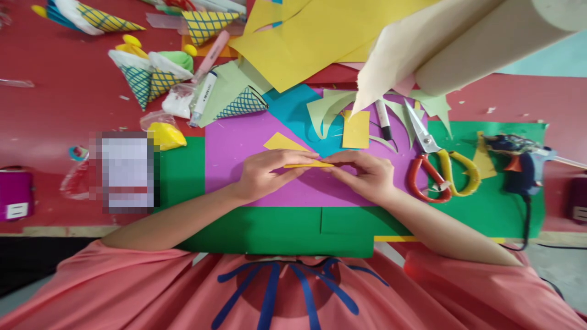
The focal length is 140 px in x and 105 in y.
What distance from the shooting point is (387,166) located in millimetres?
155

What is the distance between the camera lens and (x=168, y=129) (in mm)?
220

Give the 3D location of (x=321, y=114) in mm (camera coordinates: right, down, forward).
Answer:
(38, -103, 218)

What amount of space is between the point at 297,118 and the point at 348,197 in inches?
7.74

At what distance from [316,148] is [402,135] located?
0.491ft

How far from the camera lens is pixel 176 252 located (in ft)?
0.711

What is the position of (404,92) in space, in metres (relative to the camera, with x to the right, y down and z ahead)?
(0.184, -0.167, 0.245)

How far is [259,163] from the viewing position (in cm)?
15.4

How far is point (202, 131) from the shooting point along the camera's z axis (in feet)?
0.800

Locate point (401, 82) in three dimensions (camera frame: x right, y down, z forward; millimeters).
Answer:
(175, -185, 240)

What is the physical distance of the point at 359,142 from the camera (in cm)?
23.7

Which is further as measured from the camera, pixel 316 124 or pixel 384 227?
pixel 384 227

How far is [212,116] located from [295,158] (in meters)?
0.193

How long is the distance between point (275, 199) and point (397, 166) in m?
0.219

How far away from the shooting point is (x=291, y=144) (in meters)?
0.241

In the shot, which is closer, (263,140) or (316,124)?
(316,124)

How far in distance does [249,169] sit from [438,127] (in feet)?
1.062

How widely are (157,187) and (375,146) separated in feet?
1.222

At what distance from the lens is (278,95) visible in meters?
0.242

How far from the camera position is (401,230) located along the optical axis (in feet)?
0.806
